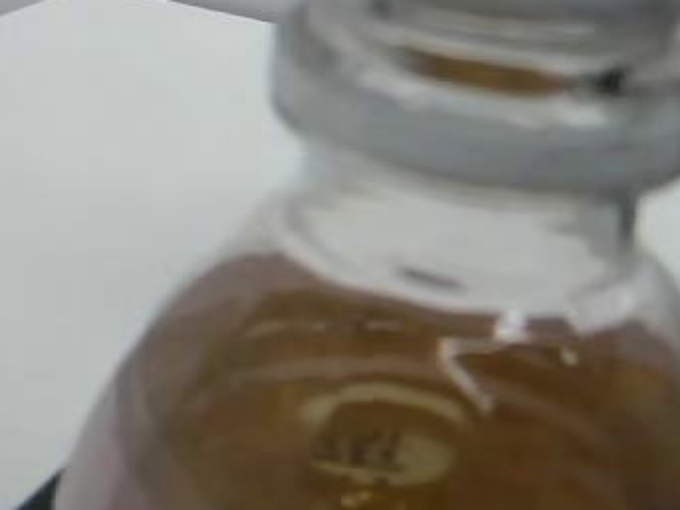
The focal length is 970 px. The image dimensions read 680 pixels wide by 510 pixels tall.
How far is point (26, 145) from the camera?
49.4 centimetres

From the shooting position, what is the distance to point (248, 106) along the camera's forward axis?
56.3 centimetres

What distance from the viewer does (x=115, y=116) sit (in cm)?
53.5

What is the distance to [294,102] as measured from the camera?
1.849 ft

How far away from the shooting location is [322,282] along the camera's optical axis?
0.40m

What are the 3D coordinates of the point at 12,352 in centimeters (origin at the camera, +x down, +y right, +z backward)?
(3.4, -11.6, -35.3)

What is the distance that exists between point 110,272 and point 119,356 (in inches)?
2.16

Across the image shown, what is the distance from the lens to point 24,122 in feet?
1.69

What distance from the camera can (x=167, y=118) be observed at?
539mm

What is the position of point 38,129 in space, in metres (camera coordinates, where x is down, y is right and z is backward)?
(-0.065, -0.156, -0.511)

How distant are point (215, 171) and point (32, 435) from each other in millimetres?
200

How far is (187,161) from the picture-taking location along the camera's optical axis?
1.628 feet

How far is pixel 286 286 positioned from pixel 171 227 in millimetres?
70

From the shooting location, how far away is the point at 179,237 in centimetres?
43.1

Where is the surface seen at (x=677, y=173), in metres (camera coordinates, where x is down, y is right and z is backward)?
(-0.046, 0.189, -0.542)
